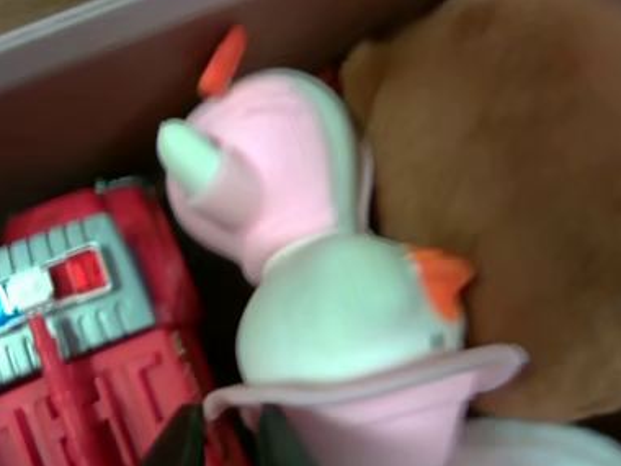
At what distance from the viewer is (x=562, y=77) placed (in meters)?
0.114

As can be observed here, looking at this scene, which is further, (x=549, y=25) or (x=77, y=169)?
(x=77, y=169)

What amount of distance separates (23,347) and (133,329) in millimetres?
23

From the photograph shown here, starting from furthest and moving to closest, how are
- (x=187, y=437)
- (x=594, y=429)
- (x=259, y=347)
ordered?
1. (x=594, y=429)
2. (x=259, y=347)
3. (x=187, y=437)

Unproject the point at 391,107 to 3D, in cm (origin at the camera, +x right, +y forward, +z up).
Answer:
(1.8, 12.8, 2.9)

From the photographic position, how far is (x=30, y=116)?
0.373ft

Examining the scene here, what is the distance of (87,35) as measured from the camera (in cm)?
10.3

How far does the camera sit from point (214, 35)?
0.399 feet

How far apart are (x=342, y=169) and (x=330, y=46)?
42 mm

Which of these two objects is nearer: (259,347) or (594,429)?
(259,347)

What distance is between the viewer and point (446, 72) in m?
0.120

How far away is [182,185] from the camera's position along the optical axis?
4.58 inches

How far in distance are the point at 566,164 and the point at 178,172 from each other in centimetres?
7.9

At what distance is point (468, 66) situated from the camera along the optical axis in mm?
118

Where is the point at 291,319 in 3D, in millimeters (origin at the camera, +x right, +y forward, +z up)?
(-4, 103, -17)

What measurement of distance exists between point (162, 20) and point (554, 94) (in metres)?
0.081

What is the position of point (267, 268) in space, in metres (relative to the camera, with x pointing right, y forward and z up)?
(-0.010, 0.117, -0.008)

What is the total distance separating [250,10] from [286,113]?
0.082 feet

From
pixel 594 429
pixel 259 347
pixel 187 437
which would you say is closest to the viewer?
pixel 187 437

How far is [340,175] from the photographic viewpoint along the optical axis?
0.124 m

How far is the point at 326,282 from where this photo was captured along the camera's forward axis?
10.4 centimetres
